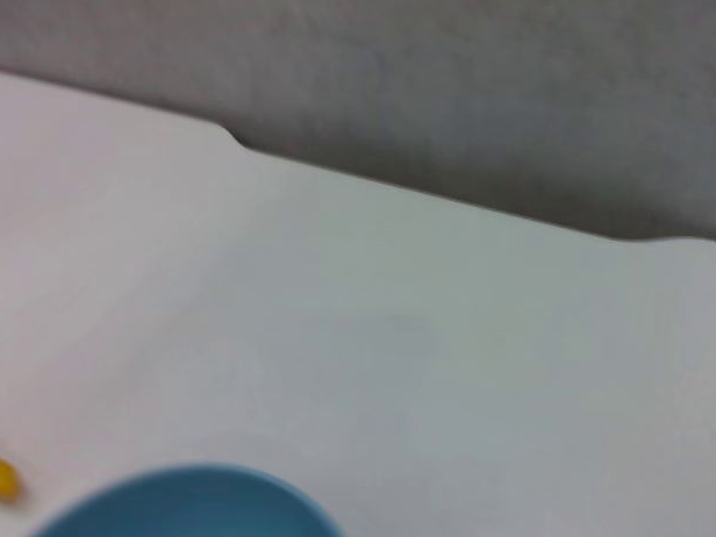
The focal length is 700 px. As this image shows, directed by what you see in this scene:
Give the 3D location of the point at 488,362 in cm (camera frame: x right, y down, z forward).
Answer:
(7.6, 5.5, 41.1)

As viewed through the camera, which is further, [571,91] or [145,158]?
[145,158]

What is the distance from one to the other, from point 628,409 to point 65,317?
345 mm

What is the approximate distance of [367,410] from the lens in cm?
38.9

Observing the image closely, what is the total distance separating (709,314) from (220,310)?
304 millimetres

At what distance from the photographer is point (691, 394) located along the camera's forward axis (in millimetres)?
388

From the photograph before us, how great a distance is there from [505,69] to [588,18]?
0.212 feet

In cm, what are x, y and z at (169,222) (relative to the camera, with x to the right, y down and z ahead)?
(-14.1, -3.4, 53.0)

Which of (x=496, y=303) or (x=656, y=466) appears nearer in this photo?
(x=656, y=466)

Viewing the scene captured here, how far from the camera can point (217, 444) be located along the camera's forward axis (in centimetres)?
37.6

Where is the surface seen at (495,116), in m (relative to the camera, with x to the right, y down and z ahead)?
(0.099, -0.109, 0.504)

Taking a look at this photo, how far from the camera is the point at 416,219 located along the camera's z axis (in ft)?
1.690

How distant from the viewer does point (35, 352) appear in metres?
0.436

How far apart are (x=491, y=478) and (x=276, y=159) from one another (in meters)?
0.330

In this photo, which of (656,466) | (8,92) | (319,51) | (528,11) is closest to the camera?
(656,466)

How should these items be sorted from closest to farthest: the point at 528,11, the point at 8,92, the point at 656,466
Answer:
1. the point at 656,466
2. the point at 528,11
3. the point at 8,92

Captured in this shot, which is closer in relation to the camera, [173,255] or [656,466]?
[656,466]

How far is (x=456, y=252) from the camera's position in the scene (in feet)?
1.591

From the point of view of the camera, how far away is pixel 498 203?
0.557 metres

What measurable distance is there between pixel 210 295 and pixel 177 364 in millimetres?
60

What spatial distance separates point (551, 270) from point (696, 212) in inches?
4.49

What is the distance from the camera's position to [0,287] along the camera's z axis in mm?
484

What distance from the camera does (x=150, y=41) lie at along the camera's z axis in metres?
0.612
